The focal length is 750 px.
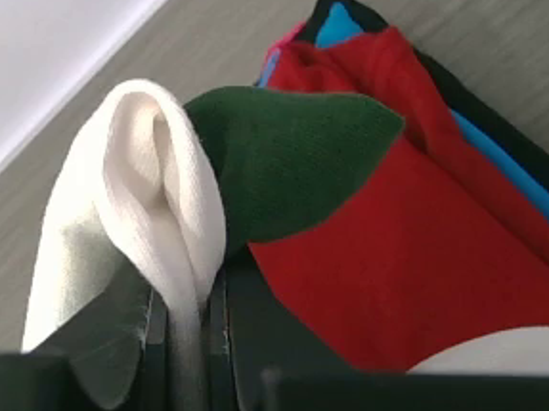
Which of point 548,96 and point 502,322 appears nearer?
point 502,322

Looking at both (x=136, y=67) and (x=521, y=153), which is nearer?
(x=521, y=153)

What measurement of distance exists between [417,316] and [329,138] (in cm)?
20.4

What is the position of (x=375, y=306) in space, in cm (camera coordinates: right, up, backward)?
(4.3, -4.4, -33.6)

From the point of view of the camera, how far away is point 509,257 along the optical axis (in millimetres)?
303

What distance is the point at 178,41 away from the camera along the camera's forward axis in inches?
20.61

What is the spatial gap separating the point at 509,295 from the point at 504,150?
0.068 metres

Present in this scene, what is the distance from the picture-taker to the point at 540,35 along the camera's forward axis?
392 millimetres

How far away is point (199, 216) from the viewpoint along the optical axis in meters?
0.110

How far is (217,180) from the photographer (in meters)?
0.127

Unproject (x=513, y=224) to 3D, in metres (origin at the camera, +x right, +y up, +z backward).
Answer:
(0.095, -0.007, -0.310)

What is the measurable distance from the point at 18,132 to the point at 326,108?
1.726 ft

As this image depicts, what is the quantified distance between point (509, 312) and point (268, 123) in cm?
20.1

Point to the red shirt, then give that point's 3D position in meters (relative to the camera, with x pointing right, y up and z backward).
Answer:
[417, 232], at (0.059, -0.011, -0.321)

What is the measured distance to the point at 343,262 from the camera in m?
0.347

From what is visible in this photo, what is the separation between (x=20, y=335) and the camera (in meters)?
0.609

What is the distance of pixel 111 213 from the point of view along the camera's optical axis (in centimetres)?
10.8

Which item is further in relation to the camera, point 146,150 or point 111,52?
point 111,52
